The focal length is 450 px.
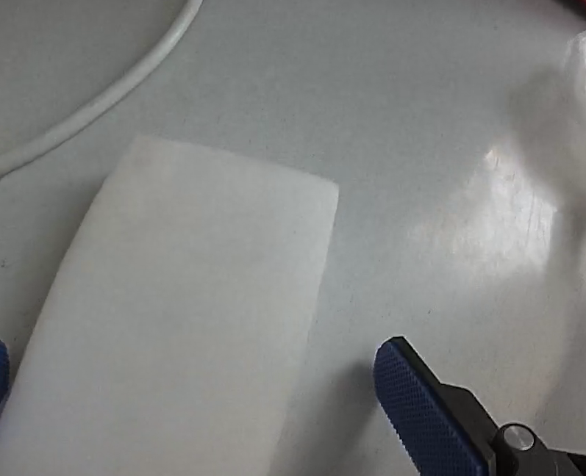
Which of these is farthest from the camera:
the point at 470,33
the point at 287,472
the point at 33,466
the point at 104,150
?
the point at 470,33

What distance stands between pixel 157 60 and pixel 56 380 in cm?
11.3

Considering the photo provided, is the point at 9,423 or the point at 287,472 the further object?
the point at 287,472

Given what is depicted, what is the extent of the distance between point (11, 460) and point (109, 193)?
0.232 feet

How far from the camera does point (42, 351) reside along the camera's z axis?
89 mm

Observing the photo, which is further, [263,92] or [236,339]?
[263,92]

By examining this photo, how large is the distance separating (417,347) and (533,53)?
0.582ft

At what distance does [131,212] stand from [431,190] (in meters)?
0.100

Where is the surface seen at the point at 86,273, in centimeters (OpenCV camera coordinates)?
(-4.8, 0.9, 9.8)

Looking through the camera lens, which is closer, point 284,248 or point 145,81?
point 284,248

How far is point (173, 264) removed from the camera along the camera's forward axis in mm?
104

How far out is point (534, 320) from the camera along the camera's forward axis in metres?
0.142

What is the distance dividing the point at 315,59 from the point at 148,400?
0.447ft

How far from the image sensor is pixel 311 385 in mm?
119

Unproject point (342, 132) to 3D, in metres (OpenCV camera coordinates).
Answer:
(0.018, -0.036, 0.155)

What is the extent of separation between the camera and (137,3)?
165 mm

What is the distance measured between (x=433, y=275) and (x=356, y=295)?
0.091 feet

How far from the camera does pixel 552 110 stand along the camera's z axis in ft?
0.621

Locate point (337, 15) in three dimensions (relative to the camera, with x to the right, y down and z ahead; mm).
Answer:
(24, -97, 183)

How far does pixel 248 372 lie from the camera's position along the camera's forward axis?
9.8cm

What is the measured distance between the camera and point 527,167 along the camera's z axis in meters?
0.169

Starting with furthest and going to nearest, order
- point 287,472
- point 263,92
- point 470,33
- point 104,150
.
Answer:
point 470,33
point 263,92
point 104,150
point 287,472

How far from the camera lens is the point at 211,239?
0.354 ft
